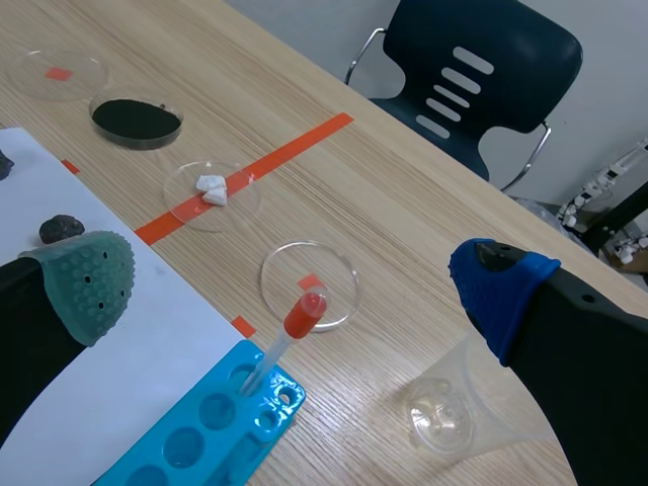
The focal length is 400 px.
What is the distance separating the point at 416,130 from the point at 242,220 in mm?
852

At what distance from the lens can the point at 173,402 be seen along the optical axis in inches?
10.26

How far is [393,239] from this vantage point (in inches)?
16.59

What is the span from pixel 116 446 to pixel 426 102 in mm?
1097

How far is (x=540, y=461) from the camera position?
0.319m

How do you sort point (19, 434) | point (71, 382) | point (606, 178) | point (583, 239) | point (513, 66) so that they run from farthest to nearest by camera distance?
point (583, 239)
point (606, 178)
point (513, 66)
point (71, 382)
point (19, 434)

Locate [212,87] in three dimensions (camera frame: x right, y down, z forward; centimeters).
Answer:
(-14.5, -18.9, 48.4)

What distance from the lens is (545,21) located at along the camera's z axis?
891 mm

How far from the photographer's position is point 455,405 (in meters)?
0.266

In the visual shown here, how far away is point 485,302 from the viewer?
0.327 ft

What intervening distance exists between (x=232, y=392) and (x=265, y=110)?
0.368 meters

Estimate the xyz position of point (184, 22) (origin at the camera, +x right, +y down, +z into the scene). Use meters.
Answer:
(-0.205, -0.308, 0.552)

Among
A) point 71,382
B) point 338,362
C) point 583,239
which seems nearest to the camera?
point 71,382

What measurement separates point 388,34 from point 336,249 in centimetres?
87.7

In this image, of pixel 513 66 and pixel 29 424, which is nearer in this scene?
pixel 29 424

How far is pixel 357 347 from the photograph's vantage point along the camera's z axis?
0.331 metres

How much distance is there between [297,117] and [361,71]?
2.857 ft

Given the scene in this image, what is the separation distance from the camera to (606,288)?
483mm

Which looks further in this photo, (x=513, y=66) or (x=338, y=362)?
(x=513, y=66)

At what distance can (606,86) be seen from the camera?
46.93 inches

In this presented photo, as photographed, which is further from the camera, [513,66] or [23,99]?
[513,66]

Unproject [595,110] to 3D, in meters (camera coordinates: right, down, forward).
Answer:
(0.849, -0.417, 1.250)

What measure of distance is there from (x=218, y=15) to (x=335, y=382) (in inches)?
22.10
